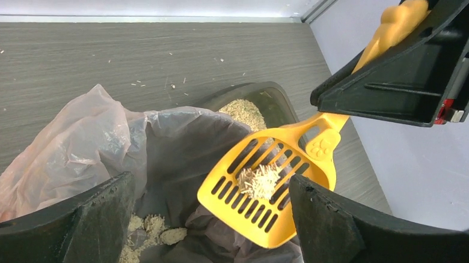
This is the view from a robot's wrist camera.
Distance, please: fingertips to the handle. Answer in centimeters. Reply in plain English.

Distance from the fingertips to the handle: 17.3 centimetres.

How far should the end effector advance along its axis to be level with the orange plastic scoop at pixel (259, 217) (centimeters)? Reply in plain English.

Along the tool axis, the orange plastic scoop sits beyond the tool tip by 2.9 centimetres.

From the wrist camera, does the orange plastic scoop show up left or right of the gripper? Reply in plain English.

The orange plastic scoop lies to the gripper's right.

